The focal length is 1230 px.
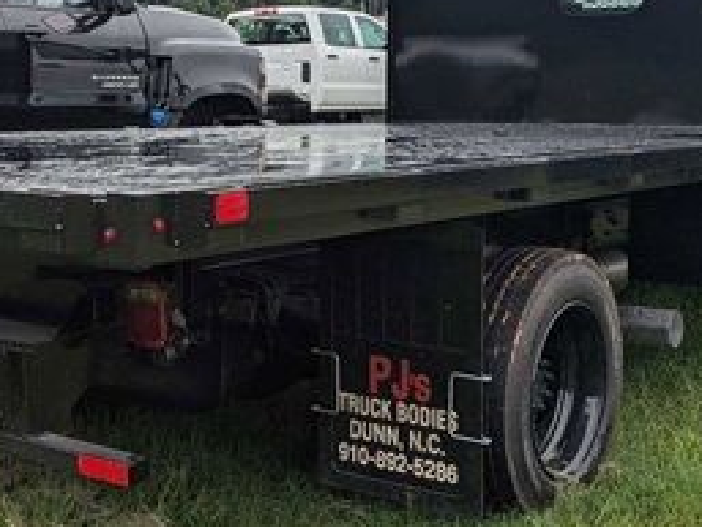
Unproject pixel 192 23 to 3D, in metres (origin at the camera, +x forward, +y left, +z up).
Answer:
(7.93, 1.04, 1.58)

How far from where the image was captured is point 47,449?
9.50 ft

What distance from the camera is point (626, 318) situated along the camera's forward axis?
4.61 meters

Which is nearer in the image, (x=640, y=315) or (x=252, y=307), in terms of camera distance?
(x=252, y=307)

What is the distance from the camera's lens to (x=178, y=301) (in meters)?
3.06

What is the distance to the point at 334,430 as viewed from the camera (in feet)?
11.3

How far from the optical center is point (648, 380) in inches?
205

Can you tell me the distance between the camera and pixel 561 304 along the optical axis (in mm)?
3658

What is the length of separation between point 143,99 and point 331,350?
169 inches

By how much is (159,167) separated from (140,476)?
0.73 meters

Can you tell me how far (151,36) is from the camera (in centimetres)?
738

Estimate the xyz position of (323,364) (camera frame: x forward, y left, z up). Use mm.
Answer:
(3429, 79, -275)

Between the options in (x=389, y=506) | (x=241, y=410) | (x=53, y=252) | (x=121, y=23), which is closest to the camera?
(x=53, y=252)

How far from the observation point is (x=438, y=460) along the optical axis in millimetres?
3307

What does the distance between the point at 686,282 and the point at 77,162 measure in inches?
97.2

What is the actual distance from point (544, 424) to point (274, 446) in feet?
2.93

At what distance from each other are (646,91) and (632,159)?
2.87 meters

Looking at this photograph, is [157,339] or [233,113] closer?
[157,339]

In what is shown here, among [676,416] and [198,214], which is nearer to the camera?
[198,214]

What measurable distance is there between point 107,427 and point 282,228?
6.64 ft

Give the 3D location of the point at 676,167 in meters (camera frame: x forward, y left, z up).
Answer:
(3.83, -0.99, 0.30)

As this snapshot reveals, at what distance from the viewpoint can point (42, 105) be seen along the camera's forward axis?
6.56m

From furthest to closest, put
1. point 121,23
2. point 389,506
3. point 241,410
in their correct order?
point 121,23
point 241,410
point 389,506
